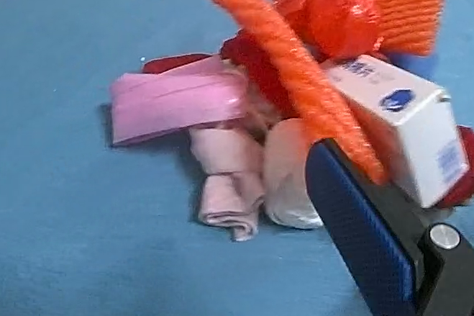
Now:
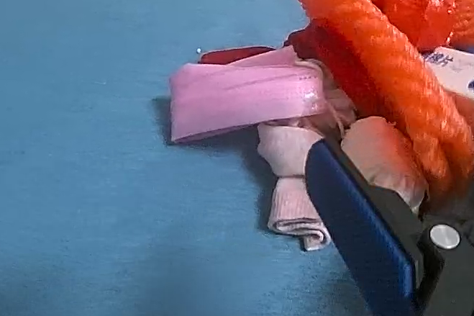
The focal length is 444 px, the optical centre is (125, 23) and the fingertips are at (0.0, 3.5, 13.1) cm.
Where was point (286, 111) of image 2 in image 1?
[211, 115]
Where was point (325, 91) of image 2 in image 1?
[248, 96]
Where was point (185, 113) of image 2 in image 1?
[123, 118]
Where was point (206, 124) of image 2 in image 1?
[142, 128]
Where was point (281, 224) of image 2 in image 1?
[210, 217]
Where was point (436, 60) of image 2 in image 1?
[357, 70]
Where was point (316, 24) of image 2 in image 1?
[240, 36]
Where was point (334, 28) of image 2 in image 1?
[251, 37]
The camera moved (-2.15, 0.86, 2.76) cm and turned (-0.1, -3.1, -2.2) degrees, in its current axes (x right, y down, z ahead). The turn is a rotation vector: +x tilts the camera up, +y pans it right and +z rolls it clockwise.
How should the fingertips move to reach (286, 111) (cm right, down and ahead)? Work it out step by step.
Same point in image 1: (211, 115)
Lens distortion: too large to triangulate
Estimated depth: about 20.8 cm
Right of the camera: about 8.0 cm
Down from the camera: about 4.3 cm
Offset = (right, down, depth) - fingertips = (8.0, 4.3, 20.8) - (0.0, 3.5, 13.1) = (8.0, 0.8, 7.7) cm
Between the fingers? no
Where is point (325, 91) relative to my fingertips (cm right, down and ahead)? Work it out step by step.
Same point in image 1: (248, 96)
Lens distortion: too large to triangulate
Estimated depth: about 20.9 cm
Right of the camera: about 10.2 cm
Down from the camera: about 3.4 cm
Offset = (right, down, depth) - fingertips = (10.2, 3.4, 20.9) - (0.0, 3.5, 13.1) = (10.2, -0.1, 7.8) cm
Between the fingers? no
